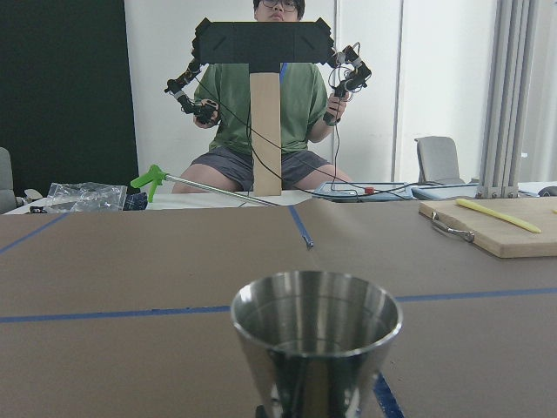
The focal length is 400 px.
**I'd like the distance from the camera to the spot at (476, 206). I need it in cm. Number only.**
62.3

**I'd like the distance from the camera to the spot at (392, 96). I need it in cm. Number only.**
265.9

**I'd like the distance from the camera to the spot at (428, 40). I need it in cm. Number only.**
259.7

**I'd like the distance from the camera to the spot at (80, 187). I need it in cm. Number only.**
101.3

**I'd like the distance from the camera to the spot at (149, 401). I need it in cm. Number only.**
24.8

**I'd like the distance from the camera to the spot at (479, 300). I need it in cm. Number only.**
37.0

